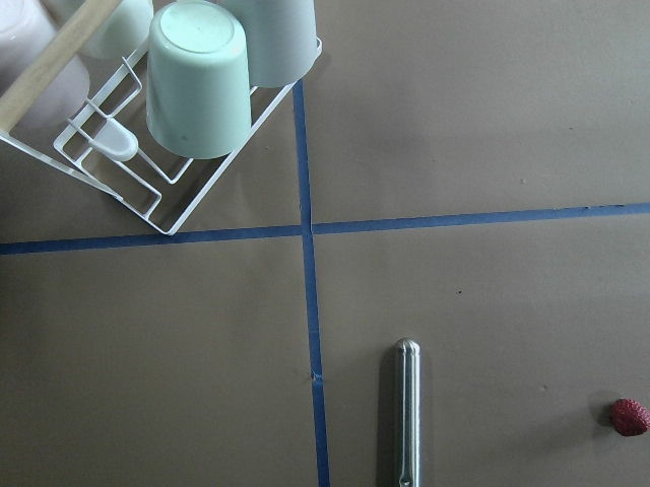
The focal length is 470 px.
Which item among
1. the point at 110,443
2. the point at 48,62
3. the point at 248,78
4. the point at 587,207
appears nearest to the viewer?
the point at 48,62

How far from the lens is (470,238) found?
436mm

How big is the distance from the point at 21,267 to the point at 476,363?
0.413 metres

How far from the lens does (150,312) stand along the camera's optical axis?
0.417m

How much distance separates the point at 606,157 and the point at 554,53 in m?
0.113

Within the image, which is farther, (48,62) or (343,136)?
(343,136)

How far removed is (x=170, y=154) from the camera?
0.427m

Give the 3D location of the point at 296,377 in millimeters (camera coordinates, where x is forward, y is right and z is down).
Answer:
(418, -26, 116)

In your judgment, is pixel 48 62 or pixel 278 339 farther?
pixel 278 339

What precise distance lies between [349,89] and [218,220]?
172 millimetres

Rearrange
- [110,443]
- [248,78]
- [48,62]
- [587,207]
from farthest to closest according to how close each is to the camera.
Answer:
[587,207] > [110,443] > [248,78] > [48,62]

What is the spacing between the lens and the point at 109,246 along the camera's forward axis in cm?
42.0

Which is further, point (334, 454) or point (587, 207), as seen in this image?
point (587, 207)

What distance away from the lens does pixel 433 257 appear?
43.3 cm

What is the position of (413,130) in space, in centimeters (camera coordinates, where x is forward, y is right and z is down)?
(44.2, 8.3, -10.9)

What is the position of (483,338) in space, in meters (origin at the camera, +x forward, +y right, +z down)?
(0.428, 0.144, 0.084)

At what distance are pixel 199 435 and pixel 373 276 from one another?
0.676 feet

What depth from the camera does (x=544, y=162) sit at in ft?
1.460

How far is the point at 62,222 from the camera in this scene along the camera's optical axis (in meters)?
0.420

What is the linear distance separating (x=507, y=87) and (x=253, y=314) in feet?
1.047

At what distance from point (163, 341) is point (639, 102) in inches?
19.67

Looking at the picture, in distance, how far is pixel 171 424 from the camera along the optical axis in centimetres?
40.9

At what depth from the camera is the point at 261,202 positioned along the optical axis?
0.430 metres
